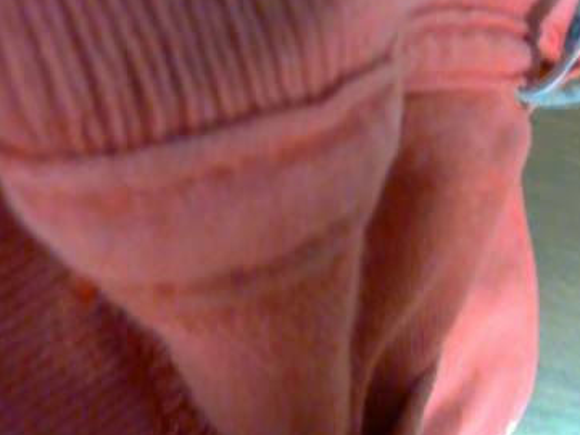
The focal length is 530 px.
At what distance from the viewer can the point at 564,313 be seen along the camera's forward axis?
331mm

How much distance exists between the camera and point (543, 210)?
33.1cm

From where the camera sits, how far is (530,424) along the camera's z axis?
334 millimetres

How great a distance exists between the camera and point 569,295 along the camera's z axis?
33.0 centimetres

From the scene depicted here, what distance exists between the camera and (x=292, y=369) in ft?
0.237

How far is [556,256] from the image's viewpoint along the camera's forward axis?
0.330 m

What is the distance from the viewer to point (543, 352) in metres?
0.332
